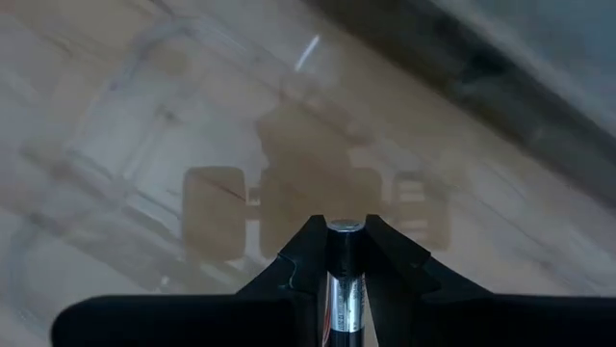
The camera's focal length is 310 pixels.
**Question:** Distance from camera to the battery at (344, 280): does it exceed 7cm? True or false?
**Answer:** True

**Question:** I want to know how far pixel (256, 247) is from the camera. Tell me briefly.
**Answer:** Maybe 12.9cm.

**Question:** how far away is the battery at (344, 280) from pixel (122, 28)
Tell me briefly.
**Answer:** I'd say 12.1cm.

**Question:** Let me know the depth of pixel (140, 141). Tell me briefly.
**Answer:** Pixel (140, 141) sits about 12.2cm away.

